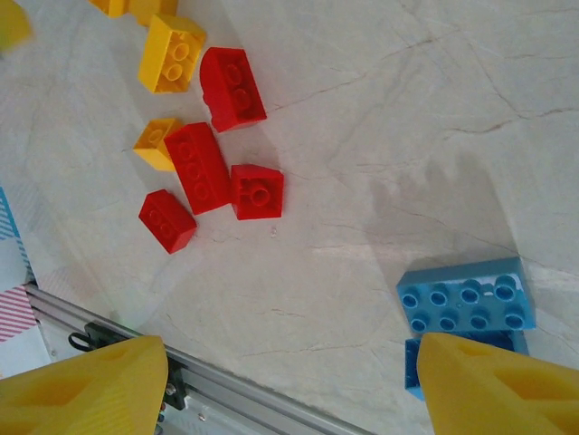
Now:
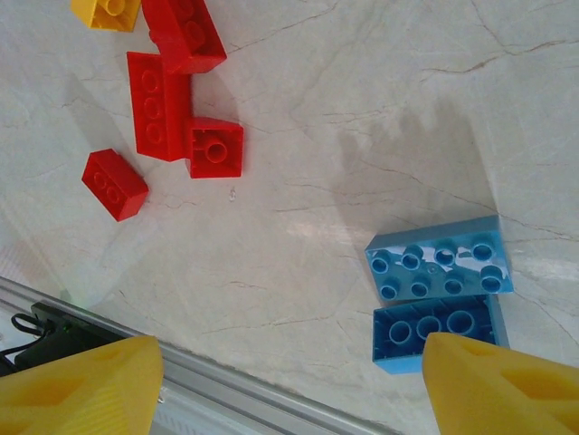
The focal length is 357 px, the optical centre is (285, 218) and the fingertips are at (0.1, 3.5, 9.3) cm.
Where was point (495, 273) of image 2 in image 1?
[517, 311]
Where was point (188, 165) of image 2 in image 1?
[235, 208]
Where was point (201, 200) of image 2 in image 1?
[244, 236]
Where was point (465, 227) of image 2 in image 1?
[488, 267]
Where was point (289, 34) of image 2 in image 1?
[324, 97]
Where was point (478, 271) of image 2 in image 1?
[501, 309]
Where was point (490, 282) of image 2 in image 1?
[513, 319]
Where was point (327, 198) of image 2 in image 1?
[360, 238]
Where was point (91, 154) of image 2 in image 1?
[148, 195]
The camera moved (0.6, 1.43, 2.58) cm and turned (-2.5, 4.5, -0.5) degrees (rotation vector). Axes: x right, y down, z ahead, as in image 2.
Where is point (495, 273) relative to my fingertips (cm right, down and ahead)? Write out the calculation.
In image 1: (517, 311)
Lens distortion: small
Corrected for the turn = (517, 311) rotated by (2.5, -4.5, 0.5) degrees = (476, 293)
Disparity in y = 293 - 273 = 20 px
Pixels from centre = 293 - 218 = 75 px
Depth = (focal length * move down - pixels from centre * move ahead) / disparity = (357 * 1.43 - 75 * 2.58) / 20 = (510.51 - 193.5) / 20 = 317.01 / 20 = 15.9 cm
Right of the camera = (x - centre x) * depth / focal length = (495 - 285) * 15.9 / 357 = 9.4 cm
Down from the camera = (y - centre y) * depth / focal length = (273 - 218) * 15.9 / 357 = 2.4 cm
Offset = (right, down, depth) - fingertips = (9.4, 2.4, 15.9) - (0.1, 3.5, 9.3) = (9.3, -1.1, 6.6) cm
Between the fingers? no
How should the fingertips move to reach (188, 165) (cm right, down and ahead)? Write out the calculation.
In image 1: (235, 208)
Lens distortion: small
Corrected for the turn = (235, 208) rotated by (2.5, -4.5, 0.5) degrees = (206, 192)
Disparity in y = 192 - 165 = 27 px
Pixels from centre = 192 - 218 = -26 px
Depth = (focal length * move down - pixels from centre * move ahead) / disparity = (357 * 1.43 - (-26) * 2.58) / 27 = (510.51 - (-67.08)) / 27 = 577.59 / 27 = 21.4 cm
Right of the camera = (x - centre x) * depth / focal length = (188 - 285) * 21.4 / 357 = -5.8 cm
Down from the camera = (y - centre y) * depth / focal length = (165 - 218) * 21.4 / 357 = -3.2 cm
Offset = (right, down, depth) - fingertips = (-5.8, -3.2, 21.4) - (0.1, 3.5, 9.3) = (-5.9, -6.7, 12.1) cm
Between the fingers? no
